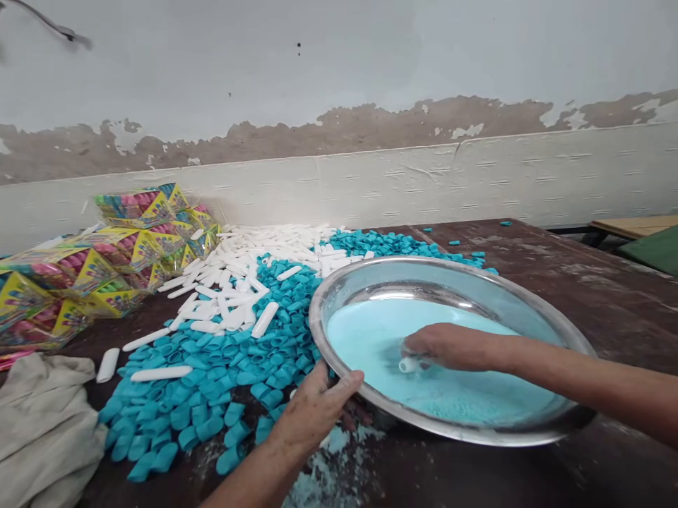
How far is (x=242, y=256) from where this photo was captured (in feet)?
2.315

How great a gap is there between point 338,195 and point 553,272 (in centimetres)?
71.5

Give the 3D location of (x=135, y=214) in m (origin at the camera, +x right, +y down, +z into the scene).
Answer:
(-0.519, -0.134, 0.500)

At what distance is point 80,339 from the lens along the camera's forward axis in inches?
17.46

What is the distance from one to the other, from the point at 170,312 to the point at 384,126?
0.958m

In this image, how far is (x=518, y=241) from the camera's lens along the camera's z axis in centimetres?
86.2

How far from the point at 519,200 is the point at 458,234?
14.05 inches

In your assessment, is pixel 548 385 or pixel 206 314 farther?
pixel 206 314

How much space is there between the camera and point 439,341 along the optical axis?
11.20 inches

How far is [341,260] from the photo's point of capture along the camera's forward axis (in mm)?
685

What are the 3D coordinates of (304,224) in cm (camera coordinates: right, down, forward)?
(-15.2, -16.6, 92.7)

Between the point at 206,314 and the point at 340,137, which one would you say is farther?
the point at 340,137

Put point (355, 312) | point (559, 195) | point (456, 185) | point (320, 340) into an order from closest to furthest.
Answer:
point (320, 340) → point (355, 312) → point (456, 185) → point (559, 195)

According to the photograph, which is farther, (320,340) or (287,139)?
(287,139)

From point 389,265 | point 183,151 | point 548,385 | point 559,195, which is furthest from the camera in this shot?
point 559,195

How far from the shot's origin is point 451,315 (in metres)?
0.449

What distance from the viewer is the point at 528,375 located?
24.2 cm

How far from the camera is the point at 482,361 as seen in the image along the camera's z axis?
25.8 centimetres

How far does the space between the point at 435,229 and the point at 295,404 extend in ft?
3.083

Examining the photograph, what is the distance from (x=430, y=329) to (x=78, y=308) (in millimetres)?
771

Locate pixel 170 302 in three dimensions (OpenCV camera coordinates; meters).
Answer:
(-0.459, 0.175, 0.546)

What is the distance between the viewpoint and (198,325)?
0.408 metres

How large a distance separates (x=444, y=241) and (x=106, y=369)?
3.287ft
